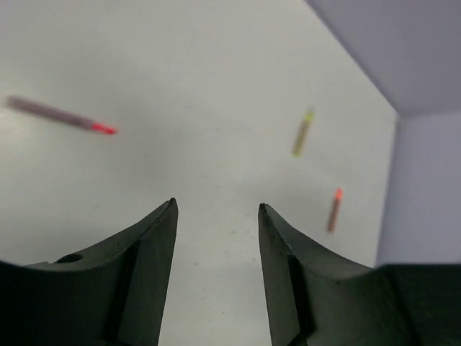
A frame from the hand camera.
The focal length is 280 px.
The left/right gap between the gripper fingers and the dark purple pen at (18, 104) measures 20.4cm to the left.
Seen from the camera, the dark purple pen at (18, 104) lies at a depth of 27.4cm.
